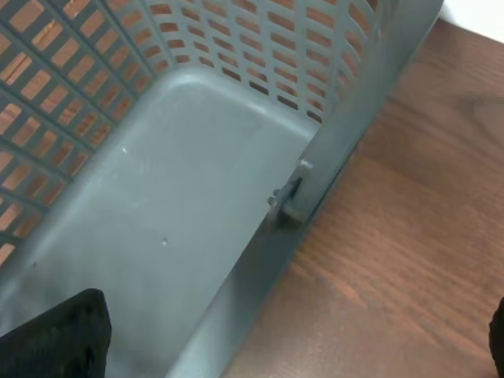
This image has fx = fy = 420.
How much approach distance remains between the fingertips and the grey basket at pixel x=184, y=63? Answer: around 38.9 cm
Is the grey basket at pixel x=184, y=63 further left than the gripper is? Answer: yes
